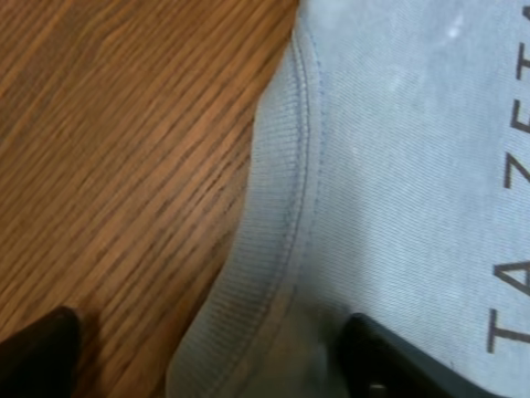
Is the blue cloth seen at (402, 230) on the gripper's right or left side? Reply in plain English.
Hmm, right.

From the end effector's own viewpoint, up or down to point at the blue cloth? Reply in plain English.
Up, as the camera sees it.

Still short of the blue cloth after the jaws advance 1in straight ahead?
No.

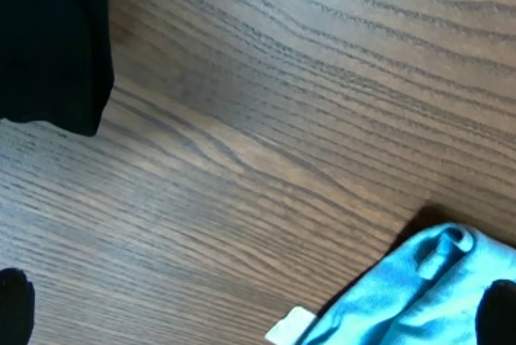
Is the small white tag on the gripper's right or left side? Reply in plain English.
Hmm, right.

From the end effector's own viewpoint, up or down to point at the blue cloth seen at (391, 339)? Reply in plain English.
Down, as the camera sees it.

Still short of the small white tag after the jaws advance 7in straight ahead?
No.

